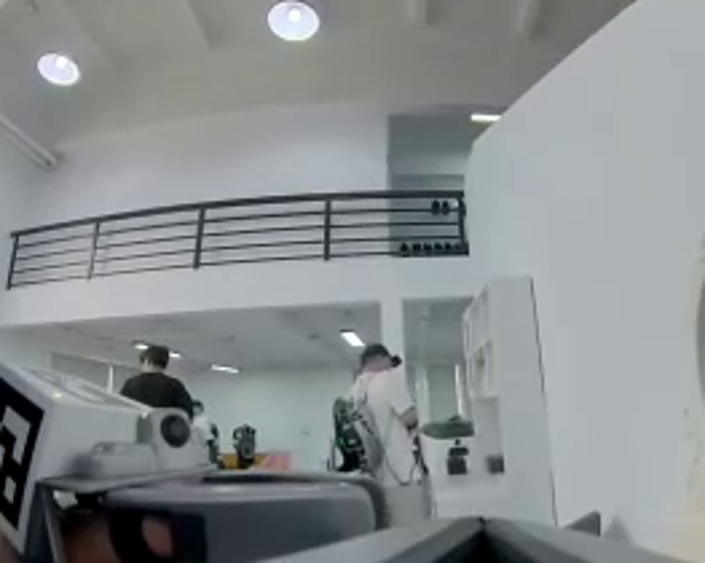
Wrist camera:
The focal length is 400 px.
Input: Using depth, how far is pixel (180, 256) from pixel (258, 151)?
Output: roughly 150.9 centimetres
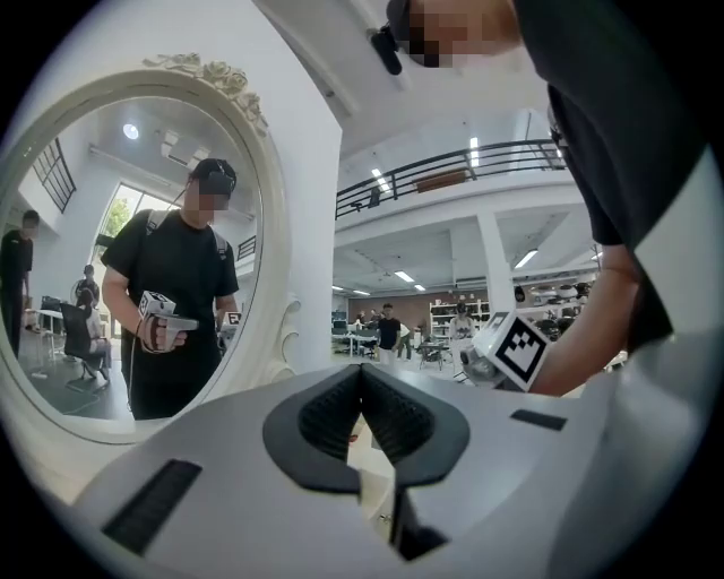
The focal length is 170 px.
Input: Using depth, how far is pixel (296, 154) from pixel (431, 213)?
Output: roughly 222.3 centimetres
